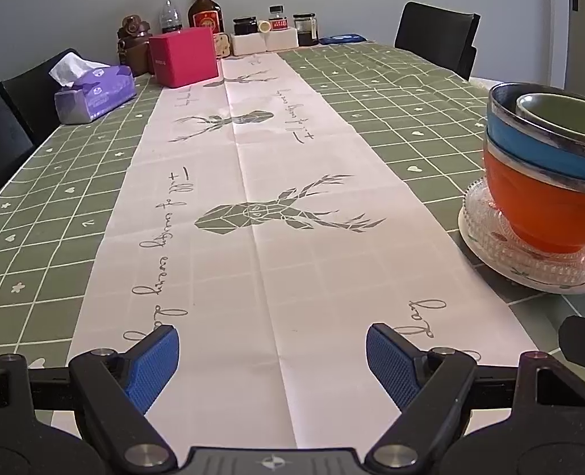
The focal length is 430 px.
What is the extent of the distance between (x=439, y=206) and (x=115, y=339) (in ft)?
0.966

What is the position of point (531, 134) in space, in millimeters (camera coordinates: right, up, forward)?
(145, 61, 222)

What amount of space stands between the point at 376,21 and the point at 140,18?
29.06 inches

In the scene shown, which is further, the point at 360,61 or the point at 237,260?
the point at 360,61

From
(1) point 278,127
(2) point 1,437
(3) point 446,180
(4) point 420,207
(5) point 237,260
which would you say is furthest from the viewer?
(1) point 278,127

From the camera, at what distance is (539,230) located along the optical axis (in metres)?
0.253

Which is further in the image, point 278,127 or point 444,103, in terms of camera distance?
point 444,103

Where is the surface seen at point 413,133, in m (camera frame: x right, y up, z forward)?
(0.159, 0.135, 0.526)

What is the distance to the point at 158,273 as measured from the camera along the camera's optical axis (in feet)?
1.071

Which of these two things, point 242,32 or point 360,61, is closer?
point 360,61

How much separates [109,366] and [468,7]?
61.63 inches

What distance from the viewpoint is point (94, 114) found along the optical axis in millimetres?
735

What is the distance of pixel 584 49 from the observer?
7.139 feet

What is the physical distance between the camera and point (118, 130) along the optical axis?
0.661 m

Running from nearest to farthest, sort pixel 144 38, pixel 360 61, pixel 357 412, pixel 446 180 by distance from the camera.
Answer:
pixel 357 412 → pixel 446 180 → pixel 360 61 → pixel 144 38

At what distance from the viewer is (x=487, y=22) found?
4.183ft

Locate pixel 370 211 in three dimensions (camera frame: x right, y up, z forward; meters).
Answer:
(0.070, 0.023, 0.376)

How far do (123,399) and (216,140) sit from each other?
514 millimetres

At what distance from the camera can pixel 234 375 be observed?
0.239 meters

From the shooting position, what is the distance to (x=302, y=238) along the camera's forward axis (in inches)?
13.79

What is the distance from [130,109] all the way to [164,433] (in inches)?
27.89

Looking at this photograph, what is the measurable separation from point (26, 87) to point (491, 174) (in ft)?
2.905

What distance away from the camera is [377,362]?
0.409 ft
